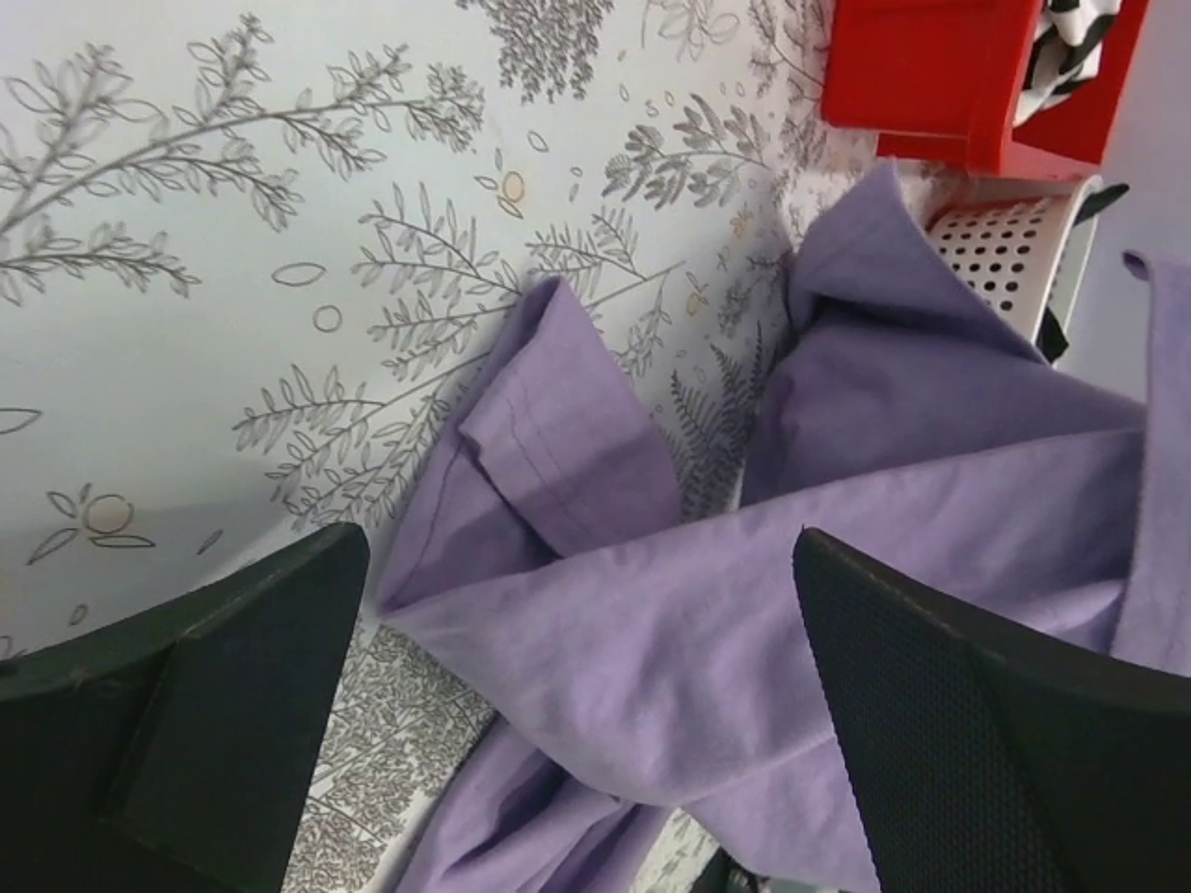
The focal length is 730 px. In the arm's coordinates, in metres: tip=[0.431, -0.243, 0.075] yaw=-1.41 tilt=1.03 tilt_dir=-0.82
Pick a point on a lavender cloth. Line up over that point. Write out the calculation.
Lavender cloth: at (639, 650)
Spot straight below the gripper: (395, 477)
Gap right in the picture: about 0.034 m
Gap up in the picture: about -0.048 m
Picture right, in the arm's axes = (cos(yaw), sin(yaw)) = (cos(-1.41), sin(-1.41)) = (0.160, -0.987)
Picture up, in the arm's axes = (-sin(yaw), cos(yaw)) = (0.987, 0.160)
Move = gap right * picture right + gap up * picture up = 0.034 * (0.160, -0.987) + (-0.048) * (0.987, 0.160) = (-0.042, -0.041) m
Target = tip + move = (0.431, -0.243) + (-0.042, -0.041) = (0.389, -0.284) m
Distance to move = sqrt((-0.042)^2 + (-0.041)^2) = 0.059 m
Already lined up (within 0.02 m)? 0.059 >= 0.02, so no
